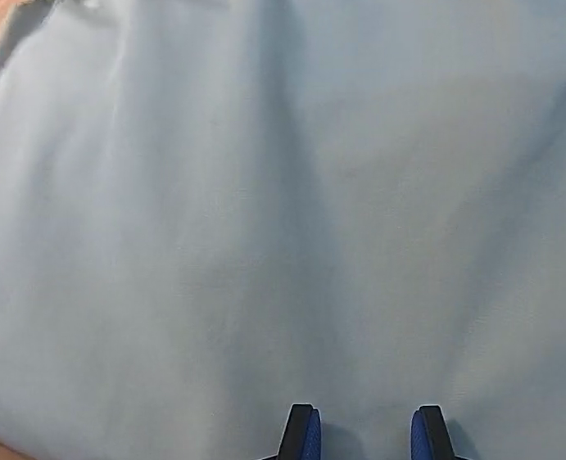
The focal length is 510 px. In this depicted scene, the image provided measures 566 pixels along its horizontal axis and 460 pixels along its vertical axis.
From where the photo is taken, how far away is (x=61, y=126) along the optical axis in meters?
0.21

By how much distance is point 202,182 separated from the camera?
0.16 meters

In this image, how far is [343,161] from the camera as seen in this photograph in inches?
5.65

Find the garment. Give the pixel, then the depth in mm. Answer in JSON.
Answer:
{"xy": [413, 168], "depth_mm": 133}

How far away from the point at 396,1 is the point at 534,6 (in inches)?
1.93

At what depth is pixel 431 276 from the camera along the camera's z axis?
119mm

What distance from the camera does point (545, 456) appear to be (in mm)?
92

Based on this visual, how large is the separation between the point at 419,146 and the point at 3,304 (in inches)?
6.27

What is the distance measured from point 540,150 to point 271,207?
0.07 metres

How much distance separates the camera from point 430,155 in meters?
0.13

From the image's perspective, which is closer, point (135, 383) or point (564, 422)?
point (564, 422)

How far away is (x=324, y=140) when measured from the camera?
0.491ft

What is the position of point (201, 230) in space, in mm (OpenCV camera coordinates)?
(-24, 0, 149)

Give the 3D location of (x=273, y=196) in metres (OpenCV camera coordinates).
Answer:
(-0.003, -0.010, 0.146)

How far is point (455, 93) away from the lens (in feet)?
0.45

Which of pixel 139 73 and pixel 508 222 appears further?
pixel 139 73
